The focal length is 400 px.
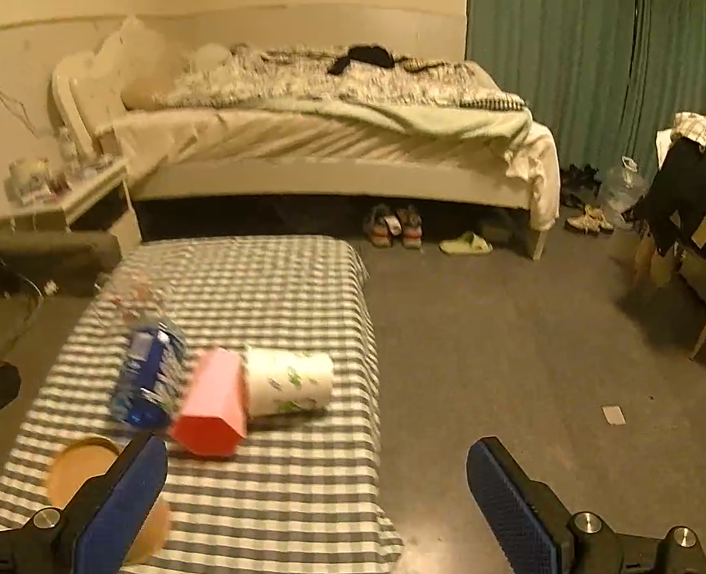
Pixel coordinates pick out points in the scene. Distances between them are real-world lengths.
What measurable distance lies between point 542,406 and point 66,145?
1.772 m

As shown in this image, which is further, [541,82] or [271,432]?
[541,82]

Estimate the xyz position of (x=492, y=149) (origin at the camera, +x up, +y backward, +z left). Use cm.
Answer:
(55.1, -143.8, -55.7)

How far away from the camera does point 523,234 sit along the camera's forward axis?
178.4 cm

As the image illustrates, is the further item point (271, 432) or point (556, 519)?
point (271, 432)

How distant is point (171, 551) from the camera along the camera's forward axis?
24.7cm

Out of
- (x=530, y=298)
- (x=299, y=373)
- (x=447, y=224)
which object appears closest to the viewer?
(x=299, y=373)

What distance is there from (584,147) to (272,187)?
9.123 ft

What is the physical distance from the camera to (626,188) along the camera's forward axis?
2051 mm

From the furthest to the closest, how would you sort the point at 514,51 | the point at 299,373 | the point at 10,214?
the point at 514,51 → the point at 10,214 → the point at 299,373

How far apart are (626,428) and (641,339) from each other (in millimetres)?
532

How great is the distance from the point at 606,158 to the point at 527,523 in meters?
3.741

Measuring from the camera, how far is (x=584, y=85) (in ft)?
8.340

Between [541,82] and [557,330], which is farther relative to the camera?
[541,82]

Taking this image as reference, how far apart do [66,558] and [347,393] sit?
37.0 cm

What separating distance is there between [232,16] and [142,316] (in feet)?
9.210

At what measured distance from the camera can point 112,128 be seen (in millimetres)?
1367

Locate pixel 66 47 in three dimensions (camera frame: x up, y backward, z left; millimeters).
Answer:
(1144, -1184, 1241)

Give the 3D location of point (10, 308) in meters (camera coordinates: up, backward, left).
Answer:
(-0.031, -0.786, 0.939)

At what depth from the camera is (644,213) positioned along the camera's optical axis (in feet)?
4.689

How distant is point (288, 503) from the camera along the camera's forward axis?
30.1 cm

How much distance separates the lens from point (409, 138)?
1434mm

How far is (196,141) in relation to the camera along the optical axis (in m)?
1.422
